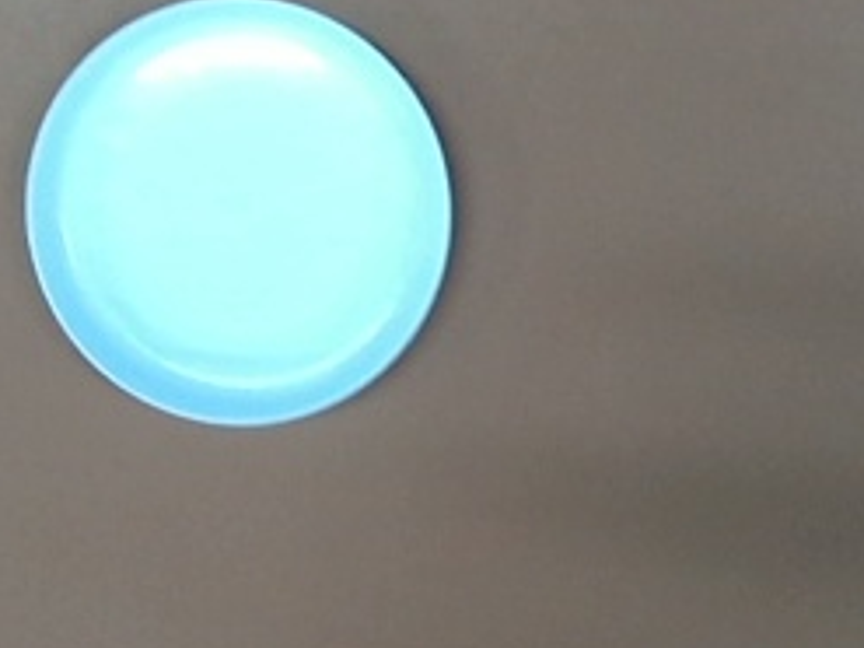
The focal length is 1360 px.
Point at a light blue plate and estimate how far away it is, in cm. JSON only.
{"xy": [239, 190], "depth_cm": 60.0}
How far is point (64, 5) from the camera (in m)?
0.601
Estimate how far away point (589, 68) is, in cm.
58.2
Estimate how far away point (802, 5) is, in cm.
56.9
